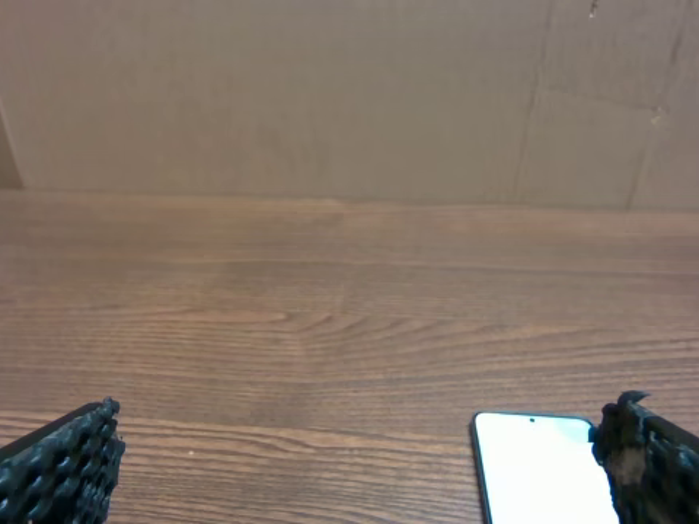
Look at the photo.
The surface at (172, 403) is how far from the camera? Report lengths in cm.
31.7 centimetres

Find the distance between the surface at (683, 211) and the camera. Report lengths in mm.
592 millimetres

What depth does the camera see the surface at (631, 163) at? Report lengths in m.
0.580 metres

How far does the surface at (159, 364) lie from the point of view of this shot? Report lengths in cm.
34.9 centimetres

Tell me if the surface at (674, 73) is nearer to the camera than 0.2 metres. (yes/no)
no

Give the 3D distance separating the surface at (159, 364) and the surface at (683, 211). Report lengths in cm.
62.6 centimetres

